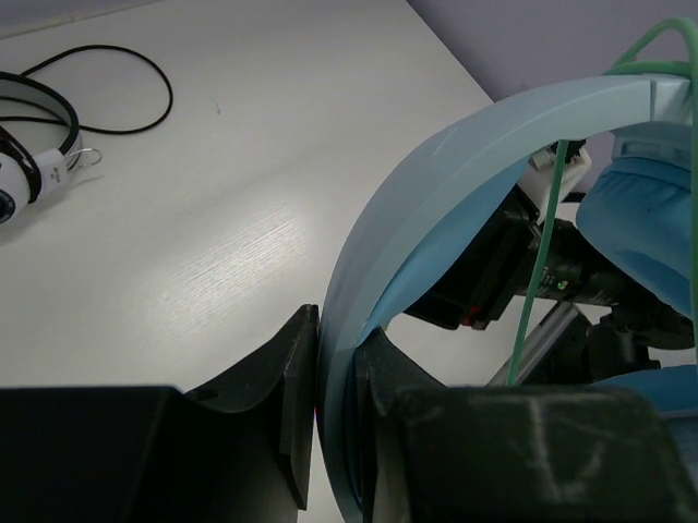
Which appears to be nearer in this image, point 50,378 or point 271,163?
point 50,378

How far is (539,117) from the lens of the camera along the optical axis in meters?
0.095

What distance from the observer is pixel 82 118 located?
500 millimetres

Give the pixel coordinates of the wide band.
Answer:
[458,143]

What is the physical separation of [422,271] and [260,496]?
0.070 meters

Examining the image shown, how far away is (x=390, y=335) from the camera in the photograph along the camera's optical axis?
537mm

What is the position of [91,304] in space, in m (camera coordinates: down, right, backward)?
(0.038, -0.268, -0.434)

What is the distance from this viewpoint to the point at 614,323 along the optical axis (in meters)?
0.336

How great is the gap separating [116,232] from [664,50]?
2.426ft

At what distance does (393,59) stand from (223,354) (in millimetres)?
557

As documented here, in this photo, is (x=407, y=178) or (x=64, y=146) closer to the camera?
(x=407, y=178)

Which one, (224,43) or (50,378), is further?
(224,43)

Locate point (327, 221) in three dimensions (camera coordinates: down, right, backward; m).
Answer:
(-0.061, -0.032, -0.565)

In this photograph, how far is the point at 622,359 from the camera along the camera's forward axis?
0.472m

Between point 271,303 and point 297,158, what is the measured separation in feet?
0.686

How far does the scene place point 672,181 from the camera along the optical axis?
0.124 metres

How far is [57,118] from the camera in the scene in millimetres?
489

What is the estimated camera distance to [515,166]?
10.7cm
